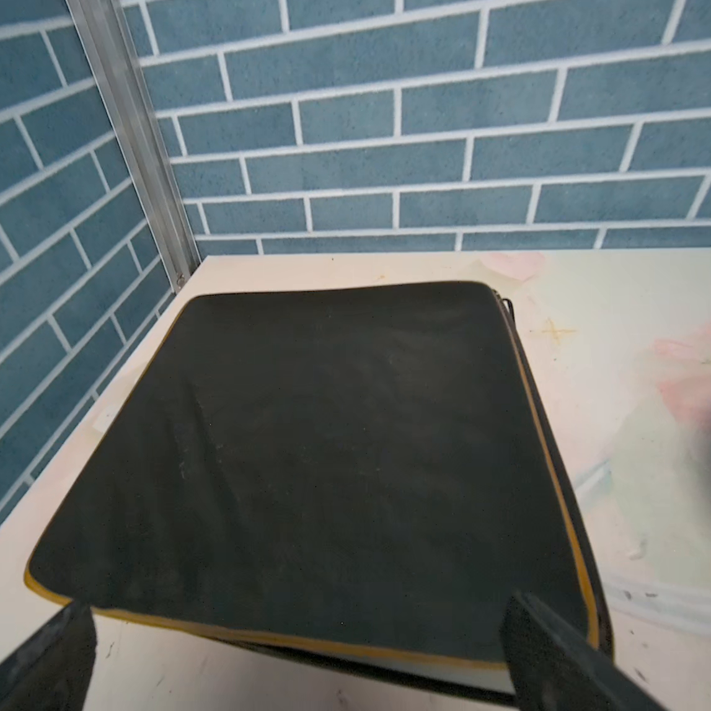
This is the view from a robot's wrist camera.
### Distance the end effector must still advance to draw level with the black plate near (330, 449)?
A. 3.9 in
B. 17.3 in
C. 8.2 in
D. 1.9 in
A

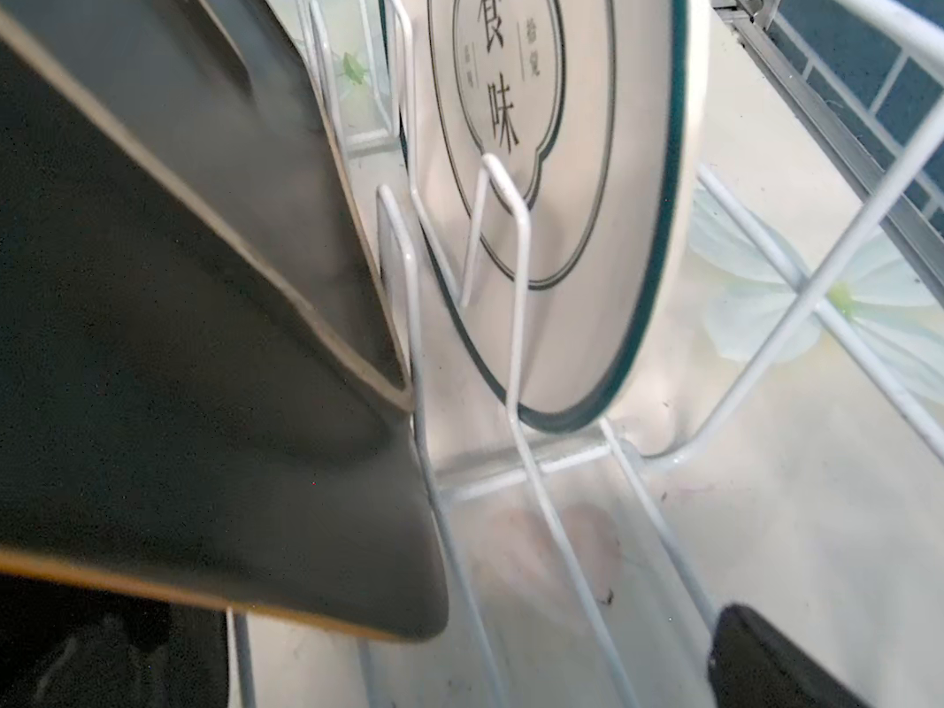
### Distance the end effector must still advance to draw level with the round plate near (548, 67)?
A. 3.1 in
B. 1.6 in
A

